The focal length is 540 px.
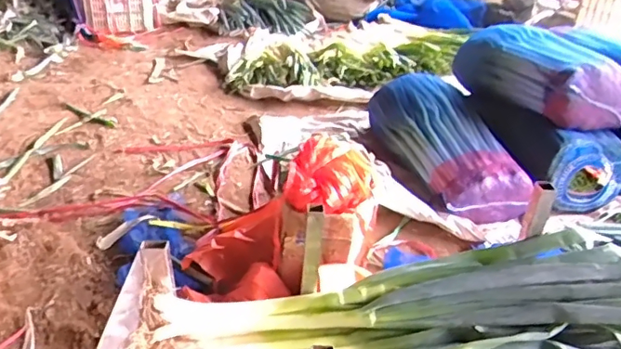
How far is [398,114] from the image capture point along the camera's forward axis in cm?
175.7

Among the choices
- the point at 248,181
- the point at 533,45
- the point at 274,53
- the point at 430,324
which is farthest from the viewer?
the point at 274,53

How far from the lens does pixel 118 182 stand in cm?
157.8

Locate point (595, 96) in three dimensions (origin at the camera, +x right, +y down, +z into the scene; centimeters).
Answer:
(84.6, -23.1, 158.9)

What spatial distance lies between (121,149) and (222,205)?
45.4 centimetres

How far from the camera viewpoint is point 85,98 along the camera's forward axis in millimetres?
2056

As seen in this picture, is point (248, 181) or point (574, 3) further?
point (574, 3)

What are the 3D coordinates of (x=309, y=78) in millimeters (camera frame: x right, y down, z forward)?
(-6, -399, 2221)

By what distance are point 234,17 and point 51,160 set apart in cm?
143.8

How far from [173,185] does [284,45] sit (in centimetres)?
120.3

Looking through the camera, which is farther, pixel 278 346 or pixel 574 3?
pixel 574 3

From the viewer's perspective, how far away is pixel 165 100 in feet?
6.959

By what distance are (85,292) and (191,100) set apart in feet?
3.545

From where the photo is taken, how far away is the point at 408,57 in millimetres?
2563

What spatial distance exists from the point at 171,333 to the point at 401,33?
2.166 m

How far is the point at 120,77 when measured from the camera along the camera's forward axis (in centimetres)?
228.7

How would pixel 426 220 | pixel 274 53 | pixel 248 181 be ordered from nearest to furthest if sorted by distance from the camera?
pixel 426 220 < pixel 248 181 < pixel 274 53

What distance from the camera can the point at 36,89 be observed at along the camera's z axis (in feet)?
6.938

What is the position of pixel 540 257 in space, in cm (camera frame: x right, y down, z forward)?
(36.9, 13.4, 85.9)

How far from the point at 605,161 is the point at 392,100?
2.265 feet

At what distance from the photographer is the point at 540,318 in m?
0.819

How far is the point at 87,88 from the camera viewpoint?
6.976 ft

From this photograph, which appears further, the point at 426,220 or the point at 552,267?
the point at 426,220
